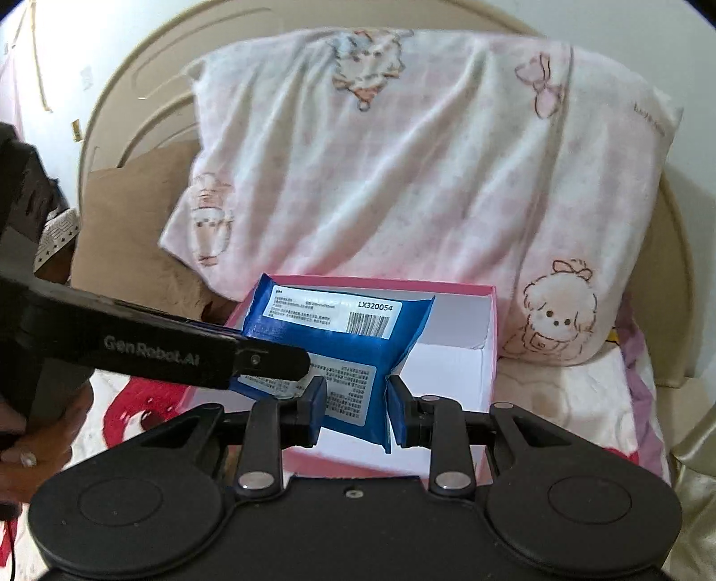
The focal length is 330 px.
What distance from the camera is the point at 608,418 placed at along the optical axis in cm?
28.5

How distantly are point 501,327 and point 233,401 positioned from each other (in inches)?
12.32

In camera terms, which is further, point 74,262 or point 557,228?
point 74,262

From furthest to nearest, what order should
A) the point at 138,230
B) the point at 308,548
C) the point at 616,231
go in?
1. the point at 138,230
2. the point at 616,231
3. the point at 308,548

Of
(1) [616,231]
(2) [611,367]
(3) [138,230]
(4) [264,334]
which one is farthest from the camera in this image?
(3) [138,230]

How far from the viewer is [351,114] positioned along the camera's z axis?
0.337 metres

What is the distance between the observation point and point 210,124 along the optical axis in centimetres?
39.0

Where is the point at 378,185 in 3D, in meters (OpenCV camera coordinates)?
(0.033, -0.154, 0.366)

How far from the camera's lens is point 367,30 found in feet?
0.944

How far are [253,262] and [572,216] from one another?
1.370ft

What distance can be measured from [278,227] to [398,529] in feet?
1.406

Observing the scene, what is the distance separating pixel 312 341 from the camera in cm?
15.5

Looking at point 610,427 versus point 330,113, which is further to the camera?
point 330,113

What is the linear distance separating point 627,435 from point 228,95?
2.150 feet

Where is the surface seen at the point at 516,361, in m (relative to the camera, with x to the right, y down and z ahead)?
(0.204, 0.052, 0.374)

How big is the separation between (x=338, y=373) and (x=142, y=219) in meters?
0.611

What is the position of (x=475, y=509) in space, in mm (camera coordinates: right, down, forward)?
(23, 35, 51)

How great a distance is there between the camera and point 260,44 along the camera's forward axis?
0.330 metres

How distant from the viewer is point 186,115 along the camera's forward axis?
0.562 m

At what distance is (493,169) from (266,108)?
0.947 ft

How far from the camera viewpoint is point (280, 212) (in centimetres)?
42.1

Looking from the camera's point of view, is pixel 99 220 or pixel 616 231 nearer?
pixel 616 231

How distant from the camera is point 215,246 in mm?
470
